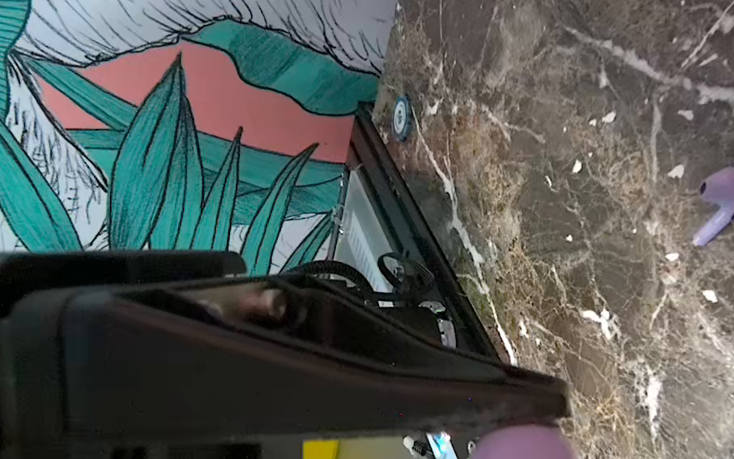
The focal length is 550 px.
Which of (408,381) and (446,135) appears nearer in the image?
(408,381)

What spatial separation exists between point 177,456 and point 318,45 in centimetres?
53.8

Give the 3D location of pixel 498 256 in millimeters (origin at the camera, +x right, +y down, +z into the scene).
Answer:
(90, 18, 362)

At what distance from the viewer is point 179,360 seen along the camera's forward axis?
9.5cm

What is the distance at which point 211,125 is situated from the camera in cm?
63.2

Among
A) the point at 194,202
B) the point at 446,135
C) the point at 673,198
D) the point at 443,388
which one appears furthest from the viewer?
the point at 194,202

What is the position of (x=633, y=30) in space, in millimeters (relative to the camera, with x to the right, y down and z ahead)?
(131, -90, 258)

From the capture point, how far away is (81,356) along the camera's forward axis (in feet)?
0.319

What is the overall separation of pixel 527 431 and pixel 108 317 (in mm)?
69

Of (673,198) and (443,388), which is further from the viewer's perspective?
(673,198)

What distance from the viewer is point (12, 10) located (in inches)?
21.61

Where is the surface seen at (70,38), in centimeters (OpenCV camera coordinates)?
(-23.9, -14.4, 56.8)

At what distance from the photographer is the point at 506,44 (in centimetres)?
36.7

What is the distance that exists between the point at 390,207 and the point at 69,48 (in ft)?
0.971

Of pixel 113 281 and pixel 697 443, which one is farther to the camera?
pixel 697 443

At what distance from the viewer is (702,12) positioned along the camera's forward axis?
220 mm

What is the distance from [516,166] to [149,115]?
1.318 ft

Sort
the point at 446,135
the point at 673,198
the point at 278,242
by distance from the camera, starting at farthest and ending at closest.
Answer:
the point at 278,242 → the point at 446,135 → the point at 673,198

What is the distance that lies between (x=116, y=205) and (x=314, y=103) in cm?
22.8

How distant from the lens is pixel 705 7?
21.9 centimetres

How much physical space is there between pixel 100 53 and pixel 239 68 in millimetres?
111

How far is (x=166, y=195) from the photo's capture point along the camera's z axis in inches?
26.04

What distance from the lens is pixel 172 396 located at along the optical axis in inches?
3.75
